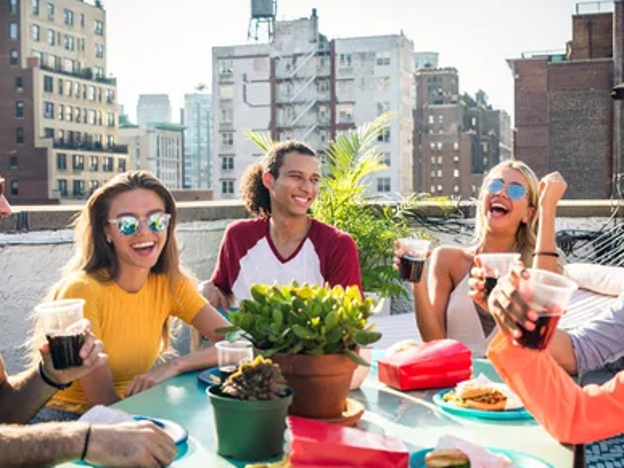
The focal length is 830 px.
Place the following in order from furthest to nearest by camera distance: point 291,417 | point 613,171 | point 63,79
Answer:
1. point 63,79
2. point 613,171
3. point 291,417

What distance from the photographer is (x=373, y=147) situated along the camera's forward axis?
827 cm

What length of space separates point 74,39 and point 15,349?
253 feet

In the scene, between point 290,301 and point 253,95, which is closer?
point 290,301

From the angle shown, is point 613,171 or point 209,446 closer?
point 209,446

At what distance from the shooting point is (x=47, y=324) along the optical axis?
207 cm

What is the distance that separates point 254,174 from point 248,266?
626mm

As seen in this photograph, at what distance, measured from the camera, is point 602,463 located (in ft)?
9.69

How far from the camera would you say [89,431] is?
1.79m

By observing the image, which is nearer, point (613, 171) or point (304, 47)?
point (613, 171)

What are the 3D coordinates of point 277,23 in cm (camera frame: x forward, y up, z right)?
(7671, 1942, -320)

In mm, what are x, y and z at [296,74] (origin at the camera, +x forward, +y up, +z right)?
(75963, 14532, -1403)

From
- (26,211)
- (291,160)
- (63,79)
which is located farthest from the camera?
(63,79)

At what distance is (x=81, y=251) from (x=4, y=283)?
6.32 feet

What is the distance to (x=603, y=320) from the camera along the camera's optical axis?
2.94 metres

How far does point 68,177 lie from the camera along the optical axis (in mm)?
70481

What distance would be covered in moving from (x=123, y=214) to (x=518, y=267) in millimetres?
1873

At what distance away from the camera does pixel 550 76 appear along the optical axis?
42669 millimetres

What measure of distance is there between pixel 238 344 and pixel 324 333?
257mm

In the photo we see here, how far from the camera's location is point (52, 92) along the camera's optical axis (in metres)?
71.1

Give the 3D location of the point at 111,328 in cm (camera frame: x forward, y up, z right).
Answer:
(319, -37, -77)

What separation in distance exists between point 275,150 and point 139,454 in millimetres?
3051

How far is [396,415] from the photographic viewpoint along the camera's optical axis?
2.33m
